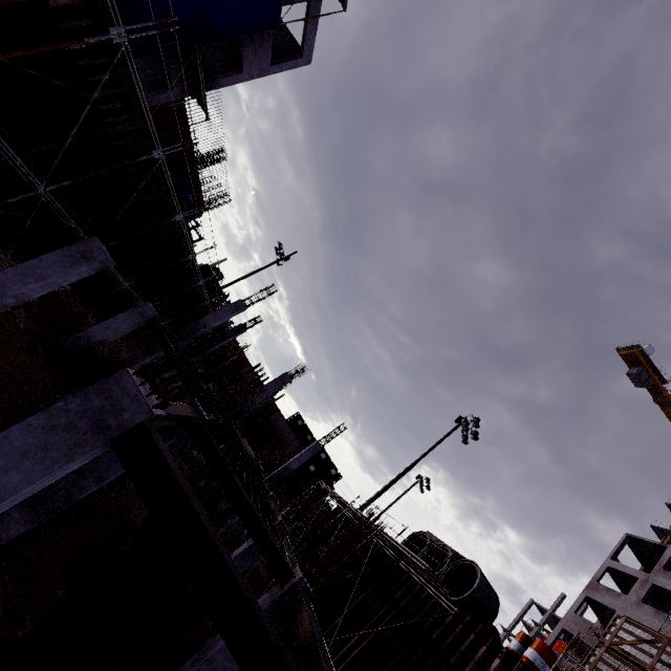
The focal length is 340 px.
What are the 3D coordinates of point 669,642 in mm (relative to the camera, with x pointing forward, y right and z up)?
(7387, 7352, -6752)

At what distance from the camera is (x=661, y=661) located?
7207 millimetres

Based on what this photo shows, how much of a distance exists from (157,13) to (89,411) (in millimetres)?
16408

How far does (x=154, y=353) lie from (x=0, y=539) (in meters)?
11.6

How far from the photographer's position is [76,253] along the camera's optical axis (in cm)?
854

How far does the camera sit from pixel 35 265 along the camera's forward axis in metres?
8.24

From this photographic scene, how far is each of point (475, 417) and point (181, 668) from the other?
22.0 metres

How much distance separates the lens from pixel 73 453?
3.40 m

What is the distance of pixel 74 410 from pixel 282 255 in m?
35.0

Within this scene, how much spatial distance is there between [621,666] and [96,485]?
11852 mm

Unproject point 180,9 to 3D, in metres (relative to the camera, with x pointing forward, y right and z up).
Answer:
(12.98, -5.98, 12.59)

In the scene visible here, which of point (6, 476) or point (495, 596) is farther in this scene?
point (495, 596)

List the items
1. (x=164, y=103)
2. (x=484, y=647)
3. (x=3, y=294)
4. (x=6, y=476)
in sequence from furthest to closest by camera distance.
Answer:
(x=164, y=103), (x=484, y=647), (x=3, y=294), (x=6, y=476)

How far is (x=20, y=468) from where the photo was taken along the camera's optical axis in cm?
326

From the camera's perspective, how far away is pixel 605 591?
32.0 metres

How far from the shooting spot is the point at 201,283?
2353 centimetres

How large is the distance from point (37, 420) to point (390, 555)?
48.9ft

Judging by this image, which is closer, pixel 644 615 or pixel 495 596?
pixel 495 596

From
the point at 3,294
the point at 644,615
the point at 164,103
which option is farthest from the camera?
the point at 644,615

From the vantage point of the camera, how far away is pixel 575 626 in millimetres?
30875

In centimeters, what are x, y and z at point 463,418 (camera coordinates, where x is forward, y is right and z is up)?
(2622, 1004, -651)

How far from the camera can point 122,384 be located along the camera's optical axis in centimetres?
365

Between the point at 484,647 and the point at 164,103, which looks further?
the point at 164,103
